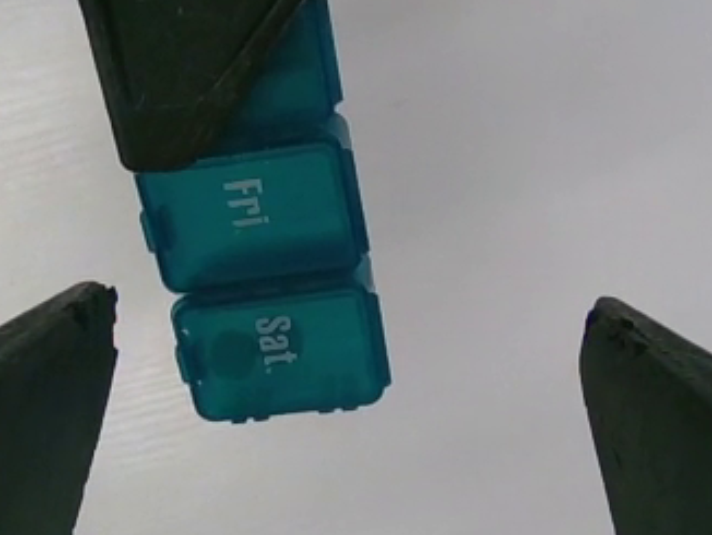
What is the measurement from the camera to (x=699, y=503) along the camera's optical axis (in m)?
0.098

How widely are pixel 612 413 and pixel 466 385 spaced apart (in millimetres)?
271

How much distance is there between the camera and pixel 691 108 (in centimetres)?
39.7

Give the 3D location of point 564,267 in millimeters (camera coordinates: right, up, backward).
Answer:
(97, 0, -398)

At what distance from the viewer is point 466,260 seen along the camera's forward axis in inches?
15.24

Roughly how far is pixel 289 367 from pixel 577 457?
0.290 meters

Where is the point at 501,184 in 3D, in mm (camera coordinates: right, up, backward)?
(65, 38, -383)

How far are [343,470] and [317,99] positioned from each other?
27.5cm

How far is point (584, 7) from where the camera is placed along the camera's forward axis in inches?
14.76

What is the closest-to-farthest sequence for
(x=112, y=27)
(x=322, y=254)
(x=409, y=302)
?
(x=112, y=27)
(x=322, y=254)
(x=409, y=302)

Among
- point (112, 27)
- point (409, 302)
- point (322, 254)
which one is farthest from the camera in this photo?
point (409, 302)

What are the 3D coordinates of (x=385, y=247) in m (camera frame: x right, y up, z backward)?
(0.013, 0.009, -0.377)

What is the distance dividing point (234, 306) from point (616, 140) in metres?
0.279

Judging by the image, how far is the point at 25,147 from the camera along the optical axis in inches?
13.22

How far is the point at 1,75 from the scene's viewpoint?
328 millimetres

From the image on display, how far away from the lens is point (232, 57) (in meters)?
0.135

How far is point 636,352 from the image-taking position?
0.392 feet

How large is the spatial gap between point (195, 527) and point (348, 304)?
25.8 cm

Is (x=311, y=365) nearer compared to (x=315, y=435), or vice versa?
(x=311, y=365)

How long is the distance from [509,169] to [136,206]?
164mm

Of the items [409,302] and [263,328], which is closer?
[263,328]

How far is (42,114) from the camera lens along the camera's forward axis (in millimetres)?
335

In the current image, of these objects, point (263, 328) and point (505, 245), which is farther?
point (505, 245)
